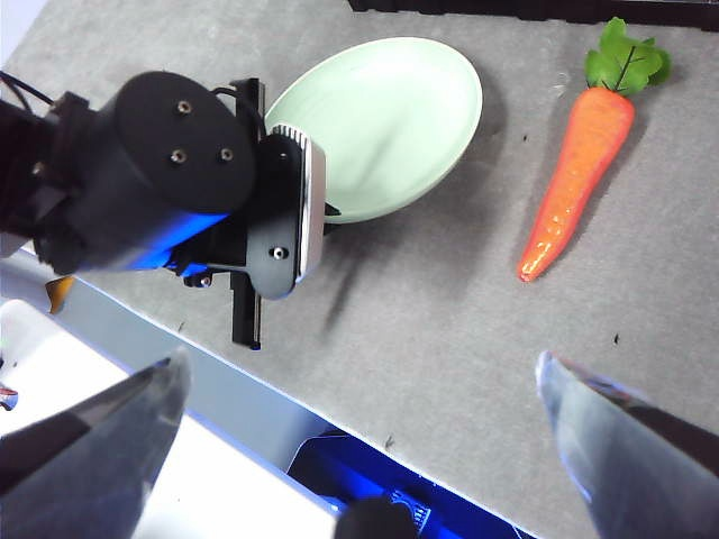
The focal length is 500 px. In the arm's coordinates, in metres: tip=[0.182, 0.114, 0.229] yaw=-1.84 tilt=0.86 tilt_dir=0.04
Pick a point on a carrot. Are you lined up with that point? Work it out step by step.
Carrot: at (573, 181)
Spot straight below the gripper: (483, 449)
Error right in the picture ≈ 0.078 m
Error up in the picture ≈ 0.161 m
Picture right, in the arm's axes = (cos(yaw), sin(yaw)) = (cos(-1.84), sin(-1.84)) = (-0.266, -0.964)
Picture up, in the arm's axes = (-sin(yaw), cos(yaw)) = (0.964, -0.266)
Move = error right × picture right + error up × picture up = 0.078 × (-0.266, -0.964) + 0.161 × (0.964, -0.266) = (0.134, -0.118) m
New position = tip + move = (0.182, 0.114) + (0.134, -0.118) = (0.316, -0.004) m
Distance to move = √(0.134² + (-0.118)²) = 0.179 m
Lined up (within 0.02 m)? 0.179 ≥ 0.02, so no
